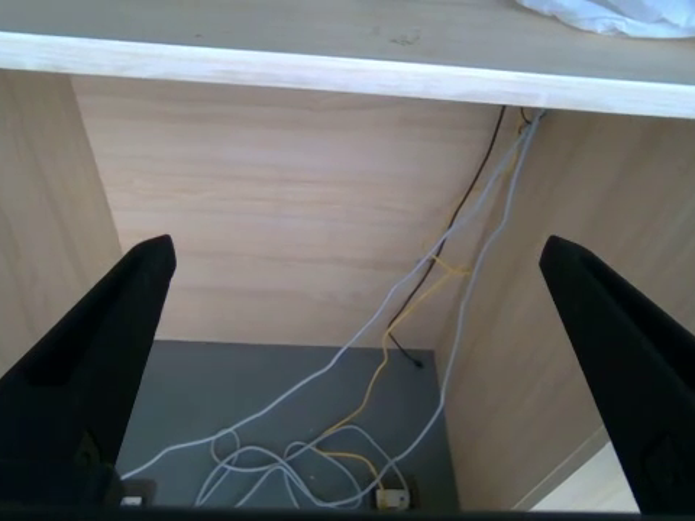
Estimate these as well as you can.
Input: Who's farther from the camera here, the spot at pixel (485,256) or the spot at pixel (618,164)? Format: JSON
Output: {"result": "spot at pixel (485,256)"}
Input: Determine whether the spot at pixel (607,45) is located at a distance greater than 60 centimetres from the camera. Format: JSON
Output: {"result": false}
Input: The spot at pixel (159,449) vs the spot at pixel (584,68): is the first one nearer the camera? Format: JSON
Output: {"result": false}
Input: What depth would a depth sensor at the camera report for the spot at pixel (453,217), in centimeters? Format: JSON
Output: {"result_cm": 92.7}
